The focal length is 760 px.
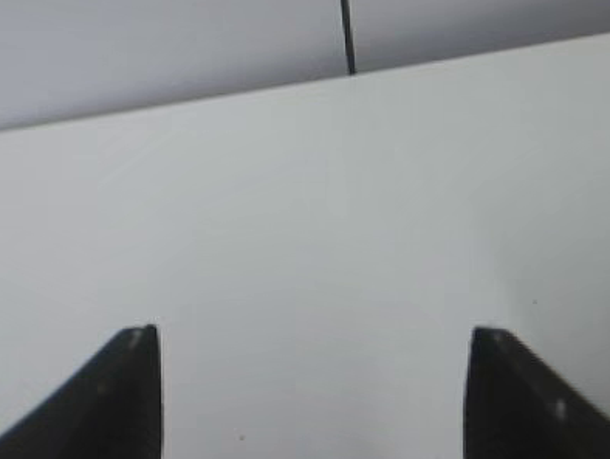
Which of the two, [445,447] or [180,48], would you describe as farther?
[180,48]

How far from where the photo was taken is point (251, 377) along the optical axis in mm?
330

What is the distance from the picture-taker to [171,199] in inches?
16.01

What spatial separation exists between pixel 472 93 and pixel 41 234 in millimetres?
256

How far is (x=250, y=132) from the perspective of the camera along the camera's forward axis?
43.3 centimetres

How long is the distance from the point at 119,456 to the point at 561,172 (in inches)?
13.43

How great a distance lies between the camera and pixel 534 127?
42.1 centimetres

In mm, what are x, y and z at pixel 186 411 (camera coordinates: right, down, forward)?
(-49, 76, 323)

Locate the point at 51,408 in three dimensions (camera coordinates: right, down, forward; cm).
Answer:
(-3.0, 2.1, 9.3)

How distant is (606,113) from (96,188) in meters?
0.286

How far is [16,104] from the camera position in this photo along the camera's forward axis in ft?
1.571

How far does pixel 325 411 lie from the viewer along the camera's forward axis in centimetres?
31.7

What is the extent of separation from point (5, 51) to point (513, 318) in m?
0.325

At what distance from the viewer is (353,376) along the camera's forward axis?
12.83 inches

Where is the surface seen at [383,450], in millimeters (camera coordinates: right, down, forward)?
(31, 86, 304)

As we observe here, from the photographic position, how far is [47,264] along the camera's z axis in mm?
392

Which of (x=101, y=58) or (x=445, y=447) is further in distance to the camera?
(x=101, y=58)

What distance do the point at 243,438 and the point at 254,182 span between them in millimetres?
143

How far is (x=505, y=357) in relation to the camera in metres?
0.107

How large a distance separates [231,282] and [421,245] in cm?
9.4
